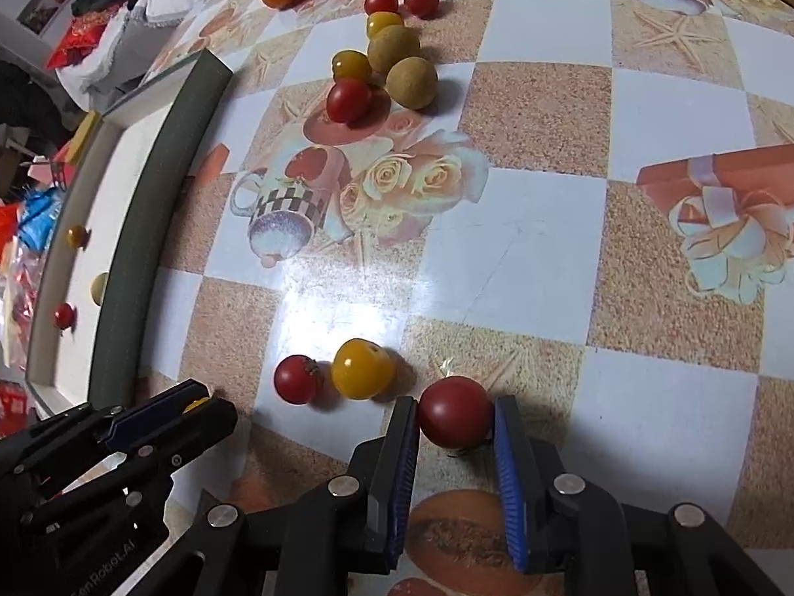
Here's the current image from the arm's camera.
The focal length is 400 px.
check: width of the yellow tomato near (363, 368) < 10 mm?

no

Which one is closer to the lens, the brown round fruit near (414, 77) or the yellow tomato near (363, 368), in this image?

the yellow tomato

